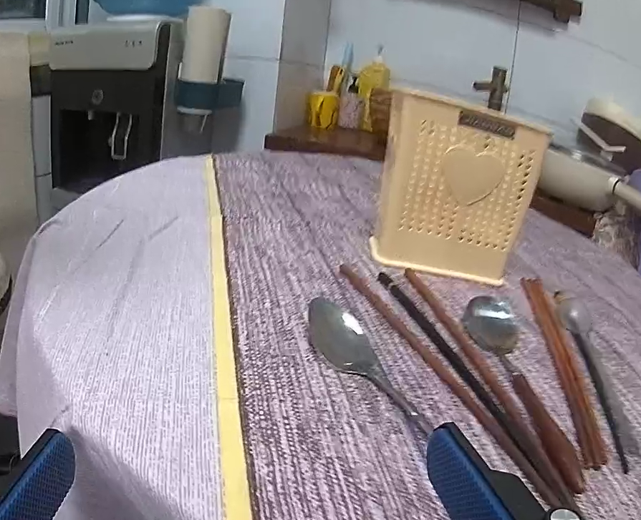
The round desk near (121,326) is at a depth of 24.2cm.
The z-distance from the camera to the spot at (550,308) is 36.4cm.
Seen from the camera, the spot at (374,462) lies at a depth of 18.4cm.
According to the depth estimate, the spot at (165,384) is 20.5cm from the camera.
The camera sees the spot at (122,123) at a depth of 85.1cm.
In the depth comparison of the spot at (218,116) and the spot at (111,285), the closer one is the spot at (111,285).
